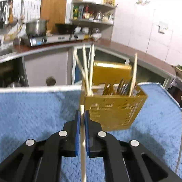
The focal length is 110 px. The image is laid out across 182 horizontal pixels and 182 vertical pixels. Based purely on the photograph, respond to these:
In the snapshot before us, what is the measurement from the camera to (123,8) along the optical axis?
1269 mm

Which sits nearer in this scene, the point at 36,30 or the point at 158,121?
the point at 158,121

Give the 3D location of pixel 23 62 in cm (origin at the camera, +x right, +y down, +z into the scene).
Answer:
(-58.7, -24.3, 75.6)

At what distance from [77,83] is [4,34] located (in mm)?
1235

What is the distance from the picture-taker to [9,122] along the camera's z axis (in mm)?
231

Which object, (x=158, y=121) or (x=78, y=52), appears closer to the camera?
(x=158, y=121)

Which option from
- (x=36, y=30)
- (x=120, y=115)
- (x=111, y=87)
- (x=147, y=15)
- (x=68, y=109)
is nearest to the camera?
(x=120, y=115)

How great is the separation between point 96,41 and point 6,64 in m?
1.181

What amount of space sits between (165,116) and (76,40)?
3.969 feet

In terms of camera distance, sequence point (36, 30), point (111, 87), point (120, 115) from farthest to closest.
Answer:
point (36, 30) > point (111, 87) > point (120, 115)

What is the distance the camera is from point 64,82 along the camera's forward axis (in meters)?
1.386

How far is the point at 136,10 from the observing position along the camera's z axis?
3.785 ft

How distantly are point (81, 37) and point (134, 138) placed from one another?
1253mm

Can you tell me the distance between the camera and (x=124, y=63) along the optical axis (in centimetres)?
112.2

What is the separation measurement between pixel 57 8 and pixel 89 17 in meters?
0.535

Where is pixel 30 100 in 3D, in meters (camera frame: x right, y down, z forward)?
(-0.208, 0.034, 0.322)

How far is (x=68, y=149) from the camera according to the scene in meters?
0.061

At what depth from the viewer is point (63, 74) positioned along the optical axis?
129.3cm

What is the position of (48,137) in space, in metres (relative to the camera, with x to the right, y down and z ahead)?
(-0.106, 0.118, 0.235)

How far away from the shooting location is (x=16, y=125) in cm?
23.2

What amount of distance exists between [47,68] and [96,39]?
0.934 metres

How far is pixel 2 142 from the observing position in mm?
176
